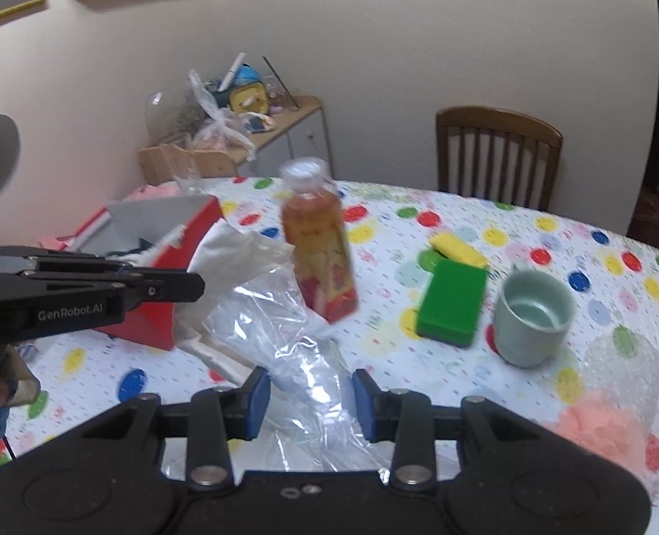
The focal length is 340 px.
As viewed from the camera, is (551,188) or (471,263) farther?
(551,188)

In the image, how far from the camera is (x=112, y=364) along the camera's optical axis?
1.304 ft

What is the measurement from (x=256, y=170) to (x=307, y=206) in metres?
0.643

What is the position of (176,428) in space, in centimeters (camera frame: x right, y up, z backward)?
(-4.2, -4.4, -8.1)

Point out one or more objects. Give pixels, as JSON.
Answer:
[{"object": "clear plastic bag", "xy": [274, 317]}, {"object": "peach pouf", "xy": [600, 424]}]

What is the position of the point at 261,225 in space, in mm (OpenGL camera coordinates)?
(-121, 76, -611)

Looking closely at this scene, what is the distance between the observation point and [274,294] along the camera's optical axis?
17.1 centimetres

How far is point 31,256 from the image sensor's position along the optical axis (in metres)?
0.151

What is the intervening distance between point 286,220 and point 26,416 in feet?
1.570

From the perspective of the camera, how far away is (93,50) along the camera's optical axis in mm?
652

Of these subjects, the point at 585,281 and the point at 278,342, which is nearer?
the point at 278,342

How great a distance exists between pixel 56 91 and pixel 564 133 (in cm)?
156.0

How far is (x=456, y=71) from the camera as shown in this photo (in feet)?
3.267

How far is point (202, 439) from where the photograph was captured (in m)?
0.064

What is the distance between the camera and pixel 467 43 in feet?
3.003

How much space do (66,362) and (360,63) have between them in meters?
1.236

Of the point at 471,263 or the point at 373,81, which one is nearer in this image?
the point at 471,263

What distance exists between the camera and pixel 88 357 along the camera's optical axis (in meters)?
0.411
